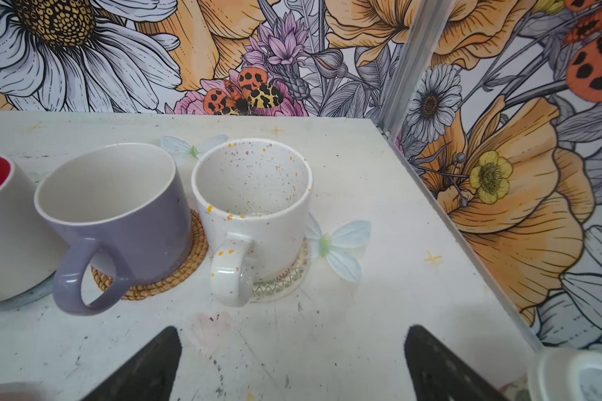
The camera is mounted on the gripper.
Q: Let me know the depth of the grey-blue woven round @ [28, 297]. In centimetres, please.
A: 19.1 centimetres.
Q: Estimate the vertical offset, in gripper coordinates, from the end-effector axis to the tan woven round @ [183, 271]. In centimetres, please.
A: Down 6.3 centimetres.
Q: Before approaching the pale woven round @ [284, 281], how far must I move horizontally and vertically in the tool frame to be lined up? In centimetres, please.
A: Left 1.0 centimetres, down 7.2 centimetres.
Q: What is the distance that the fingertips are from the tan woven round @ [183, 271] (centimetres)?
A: 16.3 centimetres.
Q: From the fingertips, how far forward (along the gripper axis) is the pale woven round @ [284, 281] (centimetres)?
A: 10.4 centimetres.
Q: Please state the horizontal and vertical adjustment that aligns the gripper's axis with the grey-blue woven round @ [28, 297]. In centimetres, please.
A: Left 22.3 centimetres, down 6.2 centimetres.
